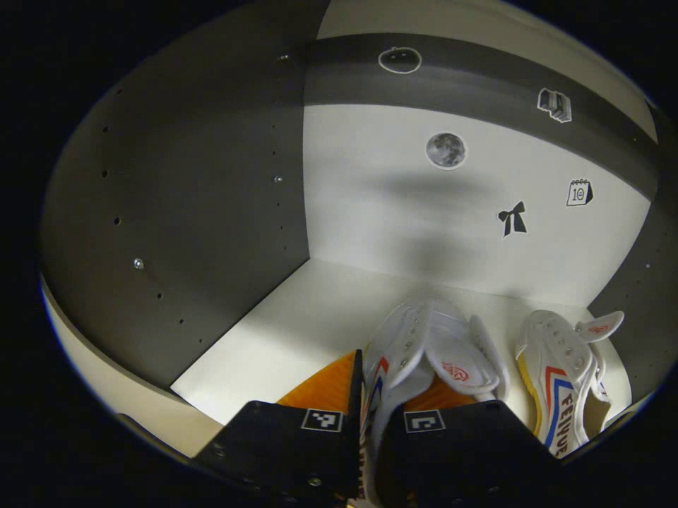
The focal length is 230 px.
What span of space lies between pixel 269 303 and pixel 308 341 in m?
0.075

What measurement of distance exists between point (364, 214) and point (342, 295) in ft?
0.378

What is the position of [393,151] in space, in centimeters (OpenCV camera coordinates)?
(5.1, -12.2, 20.7)

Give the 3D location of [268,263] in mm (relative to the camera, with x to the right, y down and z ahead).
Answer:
(-80, 12, 248)

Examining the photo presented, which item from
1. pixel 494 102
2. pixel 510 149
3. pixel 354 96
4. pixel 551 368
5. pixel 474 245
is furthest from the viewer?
pixel 474 245

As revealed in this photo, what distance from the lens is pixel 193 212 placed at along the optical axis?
0.436ft

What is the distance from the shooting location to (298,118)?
21.1cm

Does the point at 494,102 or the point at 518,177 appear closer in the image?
the point at 494,102

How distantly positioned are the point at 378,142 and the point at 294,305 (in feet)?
0.714

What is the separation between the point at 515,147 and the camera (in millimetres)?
145

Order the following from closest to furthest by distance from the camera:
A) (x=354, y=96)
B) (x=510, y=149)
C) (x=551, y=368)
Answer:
(x=551, y=368)
(x=510, y=149)
(x=354, y=96)

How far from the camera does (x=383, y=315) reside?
0.233 m

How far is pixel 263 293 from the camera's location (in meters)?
0.248

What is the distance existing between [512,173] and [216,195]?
0.882 ft

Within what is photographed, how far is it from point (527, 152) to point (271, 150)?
0.834 feet

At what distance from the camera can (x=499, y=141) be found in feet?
0.490

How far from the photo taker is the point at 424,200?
228 millimetres

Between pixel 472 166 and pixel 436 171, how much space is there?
0.128ft

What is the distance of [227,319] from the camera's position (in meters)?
0.189

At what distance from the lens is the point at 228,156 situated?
0.486 feet

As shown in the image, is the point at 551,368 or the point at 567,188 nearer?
the point at 551,368

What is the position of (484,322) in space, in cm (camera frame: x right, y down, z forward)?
(16.5, 9.2, 21.0)

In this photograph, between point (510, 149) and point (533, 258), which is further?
point (533, 258)
